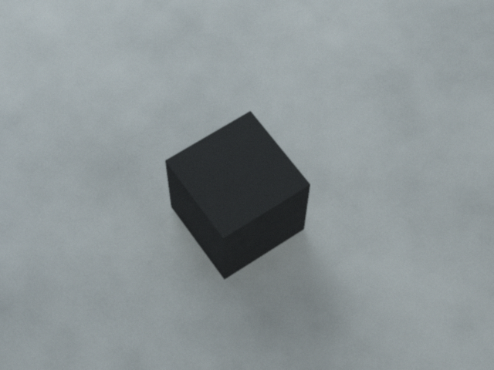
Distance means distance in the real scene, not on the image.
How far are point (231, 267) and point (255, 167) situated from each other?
5.2 centimetres

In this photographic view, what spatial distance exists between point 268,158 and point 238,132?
1.9 cm

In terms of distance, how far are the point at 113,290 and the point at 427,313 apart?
5.85 inches

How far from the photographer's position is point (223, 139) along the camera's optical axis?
46.1 centimetres

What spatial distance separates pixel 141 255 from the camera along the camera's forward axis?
19.08 inches

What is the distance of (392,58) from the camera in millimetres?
540

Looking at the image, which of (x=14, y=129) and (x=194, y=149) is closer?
(x=194, y=149)

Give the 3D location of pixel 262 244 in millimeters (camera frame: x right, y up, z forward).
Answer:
(7, -28, 474)

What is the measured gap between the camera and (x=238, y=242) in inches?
17.82

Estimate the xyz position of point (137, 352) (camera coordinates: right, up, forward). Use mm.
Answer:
(-51, -77, 462)

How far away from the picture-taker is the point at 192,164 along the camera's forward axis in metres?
0.454

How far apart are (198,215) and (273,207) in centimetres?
3.5

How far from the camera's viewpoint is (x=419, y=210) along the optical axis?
0.497 meters

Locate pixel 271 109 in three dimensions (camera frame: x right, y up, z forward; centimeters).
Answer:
(1.3, 3.9, 52.4)

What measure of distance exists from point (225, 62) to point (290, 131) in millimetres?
55

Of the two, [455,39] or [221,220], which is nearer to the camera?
[221,220]

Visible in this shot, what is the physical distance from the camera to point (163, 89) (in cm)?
52.9

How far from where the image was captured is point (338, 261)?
0.484m

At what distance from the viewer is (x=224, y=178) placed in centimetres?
45.1

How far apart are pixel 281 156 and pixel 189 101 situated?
88mm
